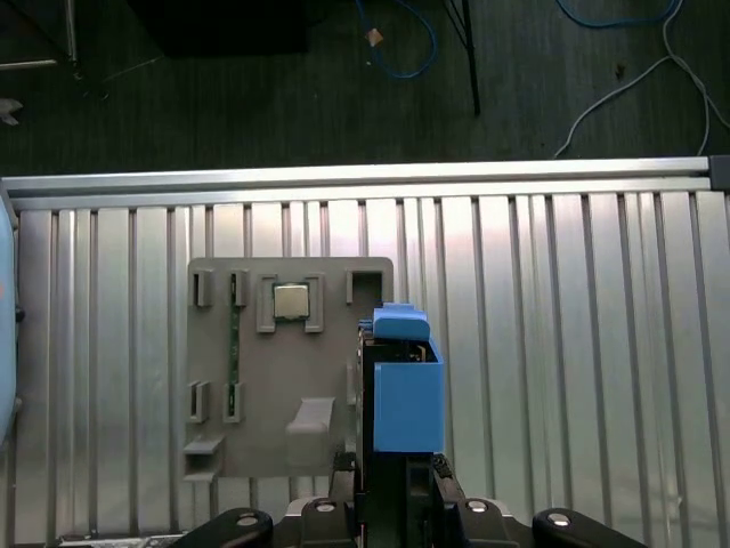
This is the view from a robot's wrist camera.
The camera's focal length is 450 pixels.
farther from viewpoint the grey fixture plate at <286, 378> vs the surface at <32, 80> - the surface at <32, 80>
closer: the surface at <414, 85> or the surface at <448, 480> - the surface at <448, 480>
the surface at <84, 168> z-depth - 4.2 ft
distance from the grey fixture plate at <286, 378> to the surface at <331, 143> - 3.2 ft
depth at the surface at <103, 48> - 4.3 ft
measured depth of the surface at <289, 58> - 4.3 ft
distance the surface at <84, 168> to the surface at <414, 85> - 3.2 ft
